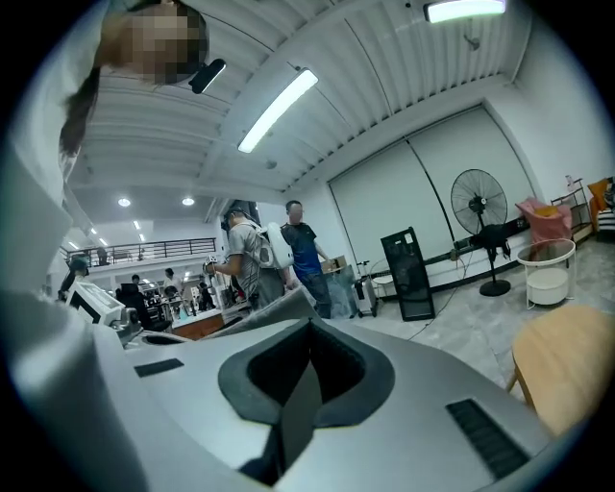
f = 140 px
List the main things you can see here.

There are people, a black standing fan, ceiling lights, a white round basket on a stand, a wooden chair and a railing.

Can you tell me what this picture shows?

It is a fisheye view of a large indoor room with a pale ribbed ceiling, several people standing around, a black pedestal fan near a covered window, and a dark gripper at the bottom.

Which one's nearer, point [307, 168] or point [351, 308]?

Point [351, 308]

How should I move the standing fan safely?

Switch it off and unplug it, then lift it by its pole and keep hands away from the blades.

Distance of point [356, 284] relative to the point at [274, 309]?

About 2.06 meters

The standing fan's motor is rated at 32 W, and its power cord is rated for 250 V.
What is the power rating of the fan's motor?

32 W

